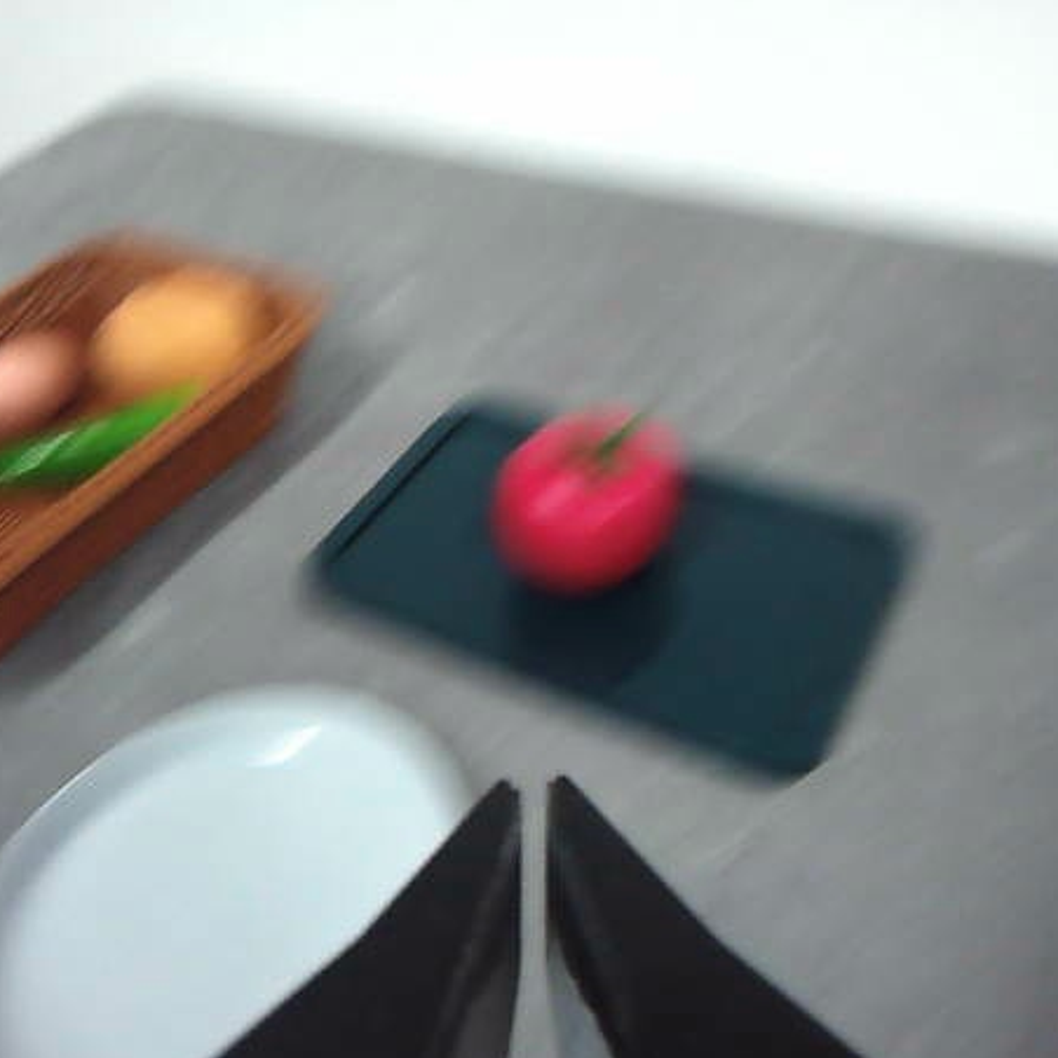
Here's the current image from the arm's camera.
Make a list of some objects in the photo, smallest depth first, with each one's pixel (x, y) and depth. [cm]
1. red tomato: [587, 500]; 46.0 cm
2. black tray: [749, 636]; 47.4 cm
3. brown egg: [184, 324]; 58.1 cm

